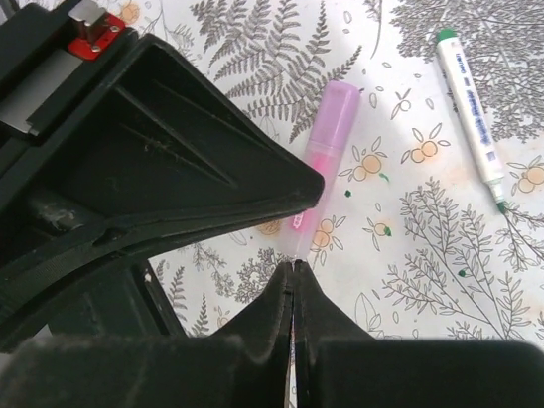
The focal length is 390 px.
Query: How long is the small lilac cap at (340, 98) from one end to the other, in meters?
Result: about 0.040 meters
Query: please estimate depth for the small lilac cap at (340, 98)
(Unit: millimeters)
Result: about 243 millimeters
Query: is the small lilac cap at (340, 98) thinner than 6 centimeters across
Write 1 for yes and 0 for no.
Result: 1
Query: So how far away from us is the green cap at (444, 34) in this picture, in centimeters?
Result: about 23.5 centimeters
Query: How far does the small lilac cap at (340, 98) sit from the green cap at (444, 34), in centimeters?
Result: about 7.3 centimeters
